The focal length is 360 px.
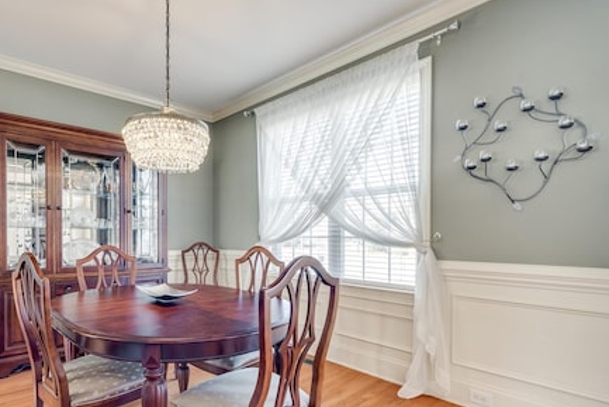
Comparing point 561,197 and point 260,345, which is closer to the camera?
point 260,345

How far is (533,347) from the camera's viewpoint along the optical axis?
2225 mm

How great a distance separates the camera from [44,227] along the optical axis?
2.61 meters

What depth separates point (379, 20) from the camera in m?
2.80

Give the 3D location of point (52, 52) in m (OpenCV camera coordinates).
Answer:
(-2.06, -1.22, 2.79)

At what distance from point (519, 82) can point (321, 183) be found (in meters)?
1.42

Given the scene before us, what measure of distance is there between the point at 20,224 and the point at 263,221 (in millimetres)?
2124

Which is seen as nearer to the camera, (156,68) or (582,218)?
(582,218)

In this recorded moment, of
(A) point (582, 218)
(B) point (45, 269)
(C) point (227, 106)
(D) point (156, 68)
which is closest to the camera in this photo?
(A) point (582, 218)

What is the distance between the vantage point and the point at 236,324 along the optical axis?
1.45 meters

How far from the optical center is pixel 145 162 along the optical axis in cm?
214

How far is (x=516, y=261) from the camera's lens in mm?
2313

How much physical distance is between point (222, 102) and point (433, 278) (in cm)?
286

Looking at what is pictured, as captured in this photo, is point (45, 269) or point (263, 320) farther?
point (45, 269)

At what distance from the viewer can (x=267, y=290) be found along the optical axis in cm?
116

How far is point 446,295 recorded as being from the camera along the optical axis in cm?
252

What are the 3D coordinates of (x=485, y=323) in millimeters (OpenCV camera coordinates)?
(1085, 752, 2375)

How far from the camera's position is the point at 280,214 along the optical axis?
3.53m

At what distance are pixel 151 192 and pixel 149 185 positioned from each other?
0.23 ft

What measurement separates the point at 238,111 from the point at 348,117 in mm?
1553

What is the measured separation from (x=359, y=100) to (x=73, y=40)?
223 centimetres

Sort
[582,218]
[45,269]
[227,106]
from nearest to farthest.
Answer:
1. [582,218]
2. [45,269]
3. [227,106]

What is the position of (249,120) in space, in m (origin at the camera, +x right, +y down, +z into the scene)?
(-0.63, -0.88, 3.99)
